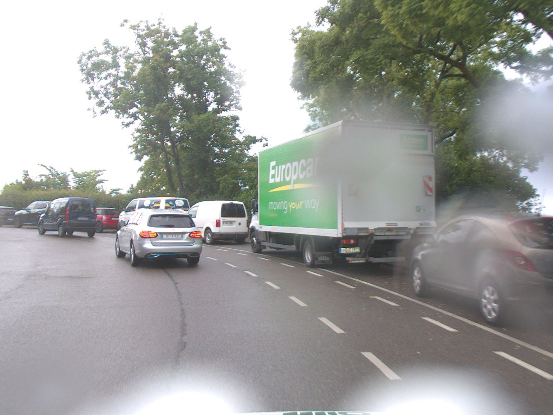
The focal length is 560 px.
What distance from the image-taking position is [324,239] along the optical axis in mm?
14536

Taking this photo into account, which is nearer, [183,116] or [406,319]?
[406,319]

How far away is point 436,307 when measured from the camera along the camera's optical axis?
28.7 feet

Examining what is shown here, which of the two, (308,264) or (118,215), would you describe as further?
(118,215)

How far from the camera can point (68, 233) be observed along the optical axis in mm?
26444

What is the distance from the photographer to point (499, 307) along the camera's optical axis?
7457 millimetres

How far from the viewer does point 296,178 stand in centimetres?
1526

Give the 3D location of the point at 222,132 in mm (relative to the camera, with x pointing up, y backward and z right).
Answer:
(4002, -31457, -3032)

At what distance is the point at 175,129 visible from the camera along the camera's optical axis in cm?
3460

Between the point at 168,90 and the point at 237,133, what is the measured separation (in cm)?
566

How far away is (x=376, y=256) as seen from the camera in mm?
13411

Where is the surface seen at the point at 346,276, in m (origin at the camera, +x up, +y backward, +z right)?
(-1.50, -12.77, 1.60)

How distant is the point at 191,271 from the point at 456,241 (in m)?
6.79

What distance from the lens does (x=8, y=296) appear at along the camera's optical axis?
34.4ft

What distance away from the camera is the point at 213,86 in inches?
1230

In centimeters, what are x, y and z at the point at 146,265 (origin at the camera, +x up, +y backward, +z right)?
(-135, -1378, -318)

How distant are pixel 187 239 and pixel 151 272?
118 cm

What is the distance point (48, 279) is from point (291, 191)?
21.5ft

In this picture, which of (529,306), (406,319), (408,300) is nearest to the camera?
(529,306)

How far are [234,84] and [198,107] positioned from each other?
325 centimetres

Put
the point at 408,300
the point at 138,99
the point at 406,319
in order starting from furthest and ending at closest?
the point at 138,99, the point at 408,300, the point at 406,319

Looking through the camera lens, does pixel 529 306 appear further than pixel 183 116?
No

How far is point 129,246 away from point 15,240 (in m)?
11.0
